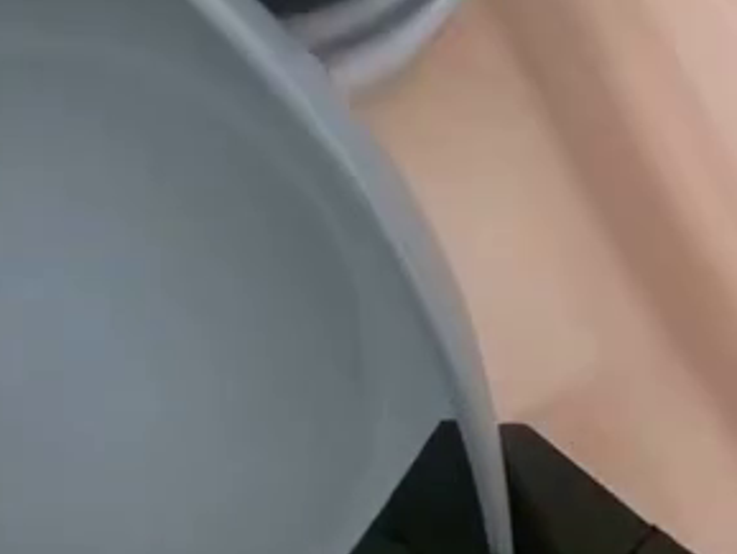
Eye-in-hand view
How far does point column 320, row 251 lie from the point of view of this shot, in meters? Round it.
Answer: Estimated at 0.12 m.
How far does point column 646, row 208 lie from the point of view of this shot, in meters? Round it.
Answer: Estimated at 0.29 m.
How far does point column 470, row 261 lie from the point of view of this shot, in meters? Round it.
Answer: Estimated at 0.29 m.
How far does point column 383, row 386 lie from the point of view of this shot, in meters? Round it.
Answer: Estimated at 0.13 m.
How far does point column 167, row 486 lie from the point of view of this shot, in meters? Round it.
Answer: Estimated at 0.14 m.
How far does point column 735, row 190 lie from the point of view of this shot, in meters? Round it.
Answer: Estimated at 0.29 m.
